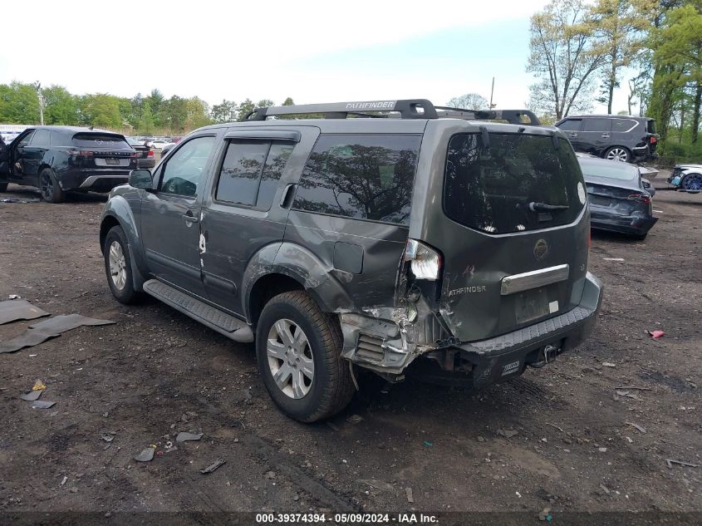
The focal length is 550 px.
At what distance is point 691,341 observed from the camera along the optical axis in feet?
17.1

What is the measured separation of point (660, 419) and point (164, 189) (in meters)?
4.27

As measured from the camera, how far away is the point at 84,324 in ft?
16.6

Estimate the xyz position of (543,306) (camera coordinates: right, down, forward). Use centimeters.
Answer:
(121, 27, 346)

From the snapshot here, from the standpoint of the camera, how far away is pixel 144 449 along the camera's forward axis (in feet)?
10.4

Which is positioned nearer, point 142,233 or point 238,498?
point 238,498

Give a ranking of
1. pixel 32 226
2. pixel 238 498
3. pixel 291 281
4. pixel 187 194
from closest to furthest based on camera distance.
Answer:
pixel 238 498 → pixel 291 281 → pixel 187 194 → pixel 32 226

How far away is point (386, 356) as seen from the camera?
2902 mm

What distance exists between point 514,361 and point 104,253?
455cm

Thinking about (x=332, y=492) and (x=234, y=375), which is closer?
(x=332, y=492)

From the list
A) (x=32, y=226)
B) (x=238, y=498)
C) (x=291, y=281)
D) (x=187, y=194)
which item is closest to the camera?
(x=238, y=498)

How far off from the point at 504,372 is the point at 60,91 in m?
85.8

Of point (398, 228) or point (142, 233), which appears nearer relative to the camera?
point (398, 228)

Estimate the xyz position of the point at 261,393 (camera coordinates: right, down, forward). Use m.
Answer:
(-0.64, 0.93, 3.92)

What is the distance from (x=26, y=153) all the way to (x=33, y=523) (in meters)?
12.8

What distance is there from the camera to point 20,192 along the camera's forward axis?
50.7 ft

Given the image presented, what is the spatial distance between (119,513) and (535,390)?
2.92 meters

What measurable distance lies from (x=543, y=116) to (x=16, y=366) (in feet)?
151

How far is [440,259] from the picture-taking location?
286 cm

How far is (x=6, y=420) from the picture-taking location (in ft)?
11.3

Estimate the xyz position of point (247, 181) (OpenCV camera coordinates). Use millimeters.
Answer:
(-738, -583, 3939)

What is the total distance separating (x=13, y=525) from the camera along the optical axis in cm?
253

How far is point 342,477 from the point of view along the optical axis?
117 inches
